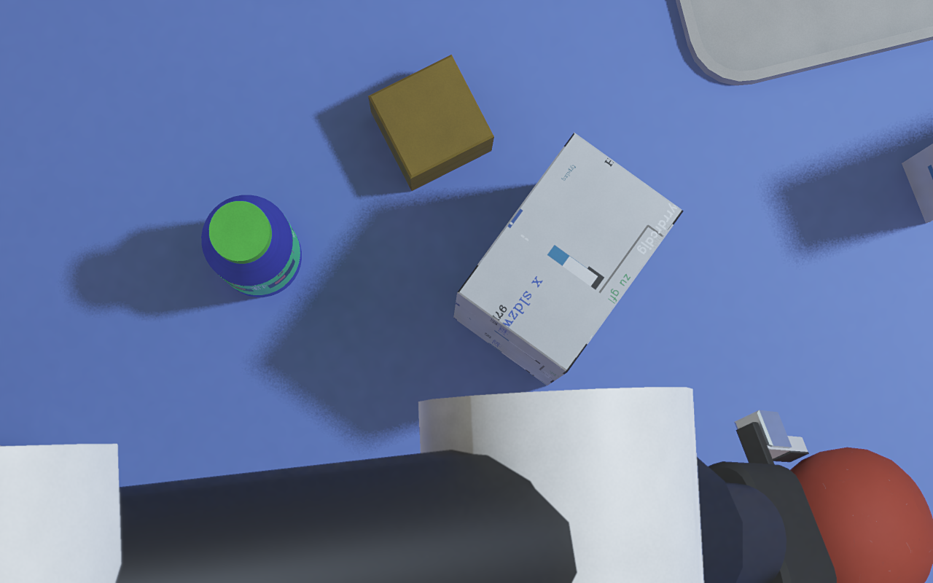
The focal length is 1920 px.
Straight-line distance, the box at pixel (564, 260) to the bottle at pixel (251, 245): 6 inches.
The camera is separated from the box at pixel (564, 260) by 36 inches.
The z-distance from the camera to the spot at pixel (184, 35) is 42 inches.
A string stretched from the spot at pixel (230, 141) to the spot at pixel (253, 275) would measure 5 inches.
The distance from the camera to the bottle at pixel (251, 245) comes out to 37 inches.
